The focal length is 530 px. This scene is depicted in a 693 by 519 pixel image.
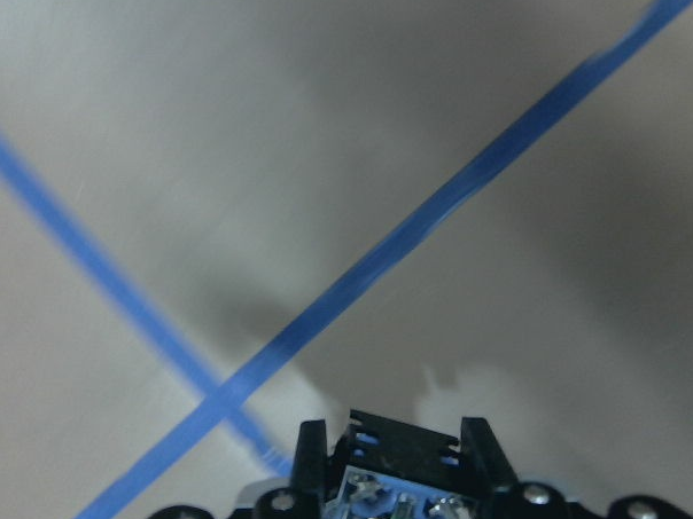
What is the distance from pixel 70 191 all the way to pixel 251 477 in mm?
139

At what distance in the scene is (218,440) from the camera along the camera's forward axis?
22.0 cm

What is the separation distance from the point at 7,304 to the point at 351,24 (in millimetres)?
182

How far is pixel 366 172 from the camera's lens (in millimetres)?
214

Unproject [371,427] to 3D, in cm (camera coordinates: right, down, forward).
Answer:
(0.8, 5.2, 16.3)

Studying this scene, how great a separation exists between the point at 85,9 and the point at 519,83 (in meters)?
0.177

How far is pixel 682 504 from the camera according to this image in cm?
21.8

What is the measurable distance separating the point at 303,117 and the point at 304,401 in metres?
0.116

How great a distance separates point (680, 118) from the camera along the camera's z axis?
200 millimetres

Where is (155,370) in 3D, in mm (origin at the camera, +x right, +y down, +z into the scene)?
(-79, 46, 220)

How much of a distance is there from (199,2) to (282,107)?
5.4 centimetres

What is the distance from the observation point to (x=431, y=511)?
0.140 m

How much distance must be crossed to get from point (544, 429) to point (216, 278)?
148 mm

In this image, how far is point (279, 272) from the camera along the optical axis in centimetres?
21.6

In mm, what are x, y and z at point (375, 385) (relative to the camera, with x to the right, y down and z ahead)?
(12, 51, 216)

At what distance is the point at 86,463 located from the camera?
0.731ft

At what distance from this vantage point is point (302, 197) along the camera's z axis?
21.5 centimetres

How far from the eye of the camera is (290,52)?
0.703ft
